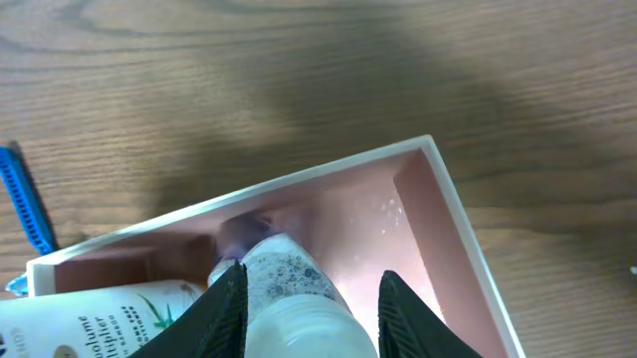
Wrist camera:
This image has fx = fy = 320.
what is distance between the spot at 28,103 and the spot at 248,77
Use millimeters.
183
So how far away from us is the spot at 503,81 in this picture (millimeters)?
245
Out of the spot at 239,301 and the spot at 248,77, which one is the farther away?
spot at 248,77
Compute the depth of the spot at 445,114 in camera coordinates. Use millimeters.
242
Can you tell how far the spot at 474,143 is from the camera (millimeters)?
236
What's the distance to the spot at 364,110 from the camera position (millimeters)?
246
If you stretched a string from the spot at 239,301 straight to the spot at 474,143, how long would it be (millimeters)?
214
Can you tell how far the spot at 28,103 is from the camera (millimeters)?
262
